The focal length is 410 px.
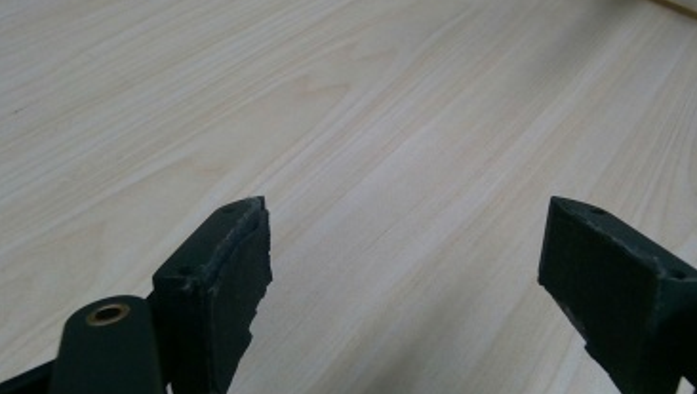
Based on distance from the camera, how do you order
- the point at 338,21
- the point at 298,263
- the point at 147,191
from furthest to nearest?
the point at 338,21 > the point at 147,191 > the point at 298,263

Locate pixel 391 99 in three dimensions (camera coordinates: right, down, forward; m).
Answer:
(0.023, -0.051, 0.217)

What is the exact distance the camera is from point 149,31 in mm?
250

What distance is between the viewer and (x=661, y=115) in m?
0.211

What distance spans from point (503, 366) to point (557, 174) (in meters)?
0.095

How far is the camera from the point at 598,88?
0.731 ft

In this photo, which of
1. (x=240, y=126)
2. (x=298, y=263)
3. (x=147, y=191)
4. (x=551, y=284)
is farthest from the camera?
(x=240, y=126)

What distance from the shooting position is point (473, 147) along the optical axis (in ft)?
0.651

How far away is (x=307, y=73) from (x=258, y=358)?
0.494 ft

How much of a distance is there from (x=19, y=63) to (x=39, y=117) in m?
0.048

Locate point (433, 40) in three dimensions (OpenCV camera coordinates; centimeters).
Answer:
(5.1, -9.4, 24.6)

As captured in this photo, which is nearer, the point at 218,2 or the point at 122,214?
the point at 122,214

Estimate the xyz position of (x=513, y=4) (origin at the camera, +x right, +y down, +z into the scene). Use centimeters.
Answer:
(11.0, -12.9, 27.0)

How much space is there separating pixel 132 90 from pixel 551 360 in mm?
231

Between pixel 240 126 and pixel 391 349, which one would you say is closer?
pixel 391 349

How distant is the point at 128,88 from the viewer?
22.2cm

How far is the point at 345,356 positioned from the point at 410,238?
0.054 meters

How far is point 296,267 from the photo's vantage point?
0.536ft

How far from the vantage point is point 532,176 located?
188 mm

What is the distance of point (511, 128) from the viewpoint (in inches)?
8.09

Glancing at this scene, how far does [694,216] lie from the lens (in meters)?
0.175

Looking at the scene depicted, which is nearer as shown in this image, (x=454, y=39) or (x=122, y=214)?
(x=122, y=214)

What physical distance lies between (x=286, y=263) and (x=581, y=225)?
11.0 centimetres
